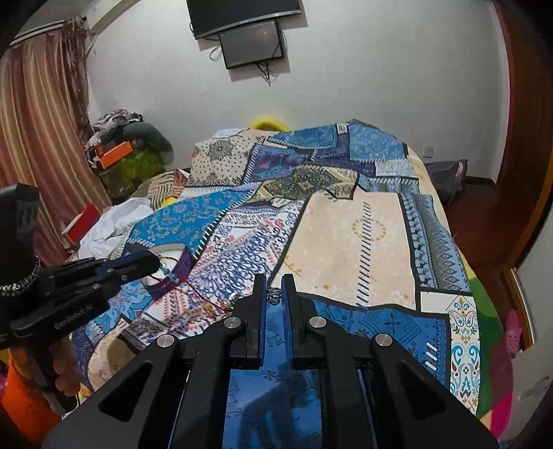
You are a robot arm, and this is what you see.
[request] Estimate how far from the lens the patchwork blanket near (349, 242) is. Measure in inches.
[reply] approx. 11.0 inches
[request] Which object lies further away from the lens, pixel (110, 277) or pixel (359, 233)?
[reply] pixel (359, 233)
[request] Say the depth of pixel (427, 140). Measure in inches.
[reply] approx. 46.1 inches
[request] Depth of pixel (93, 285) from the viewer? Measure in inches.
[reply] approx. 4.2 inches
